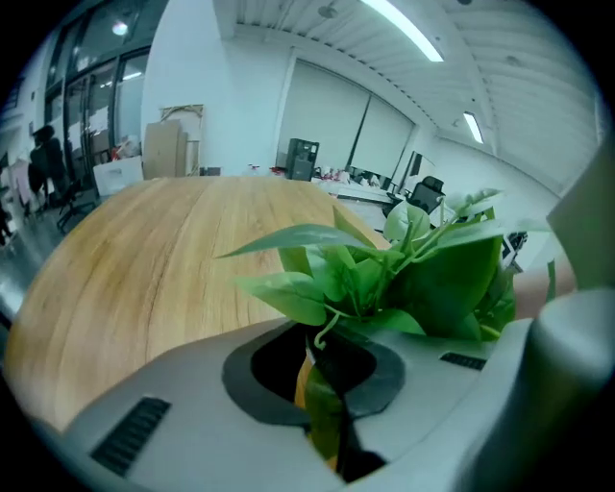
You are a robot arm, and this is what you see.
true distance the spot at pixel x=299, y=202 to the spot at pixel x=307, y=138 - 282 cm
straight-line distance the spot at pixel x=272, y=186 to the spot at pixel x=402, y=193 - 454 cm
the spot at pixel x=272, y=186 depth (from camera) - 61 cm
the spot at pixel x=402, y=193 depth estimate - 378 cm
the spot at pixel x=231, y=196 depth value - 45 cm
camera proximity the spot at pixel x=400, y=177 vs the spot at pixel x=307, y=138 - the spot at pixel x=307, y=138
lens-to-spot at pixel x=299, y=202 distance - 51 cm
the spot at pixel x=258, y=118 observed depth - 191 cm
